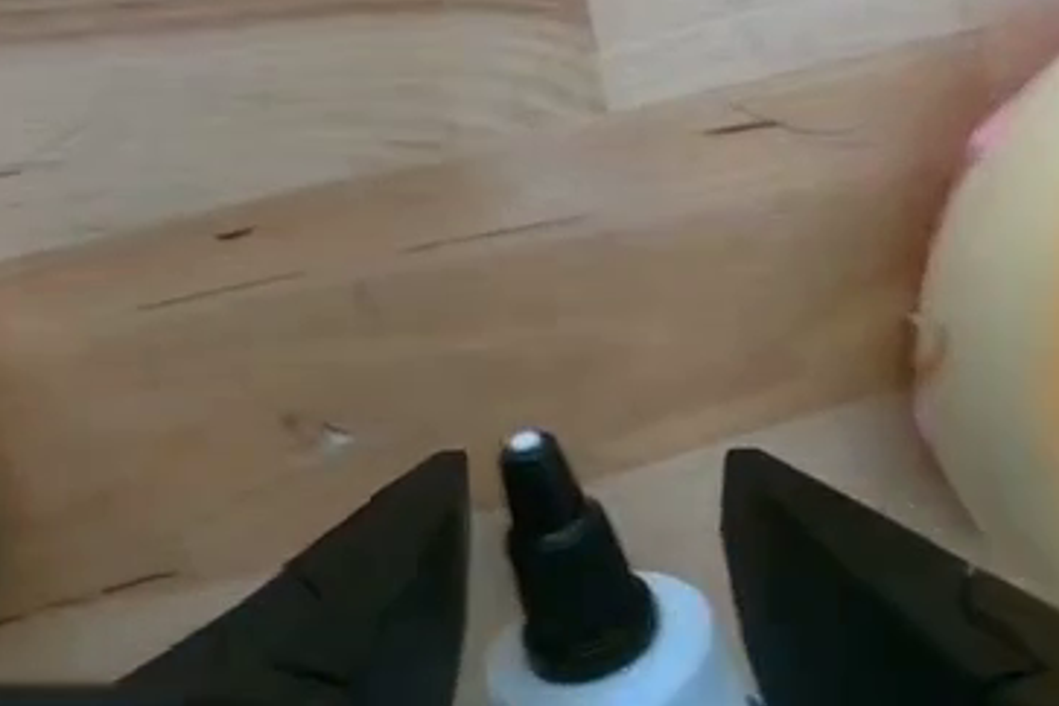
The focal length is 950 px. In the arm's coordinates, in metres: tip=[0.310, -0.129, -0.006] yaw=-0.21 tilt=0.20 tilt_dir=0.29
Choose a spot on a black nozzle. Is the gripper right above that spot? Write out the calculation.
Black nozzle: at (582, 631)
Where the gripper would land: (606, 481)
Gap right in the image ≈ -0.006 m
Gap up in the image ≈ -0.009 m
Image right, in the arm's axes = (cos(yaw), sin(yaw)) = (cos(-0.21), sin(-0.21)) = (0.978, -0.208)
Image up, in the arm's axes = (-sin(yaw), cos(yaw)) = (0.208, 0.978)
Move = gap right × image right + gap up × image up = -0.006 × (0.978, -0.208) + (-0.009) × (0.208, 0.978) = (-0.008, -0.008) m
Target = tip + move = (0.310, -0.129) + (-0.008, -0.008) = (0.302, -0.137) m
Distance to move = √((-0.008)² + (-0.008)²) = 0.011 m
Lined up (within 0.02 m)? 0.011 < 0.02, so yes
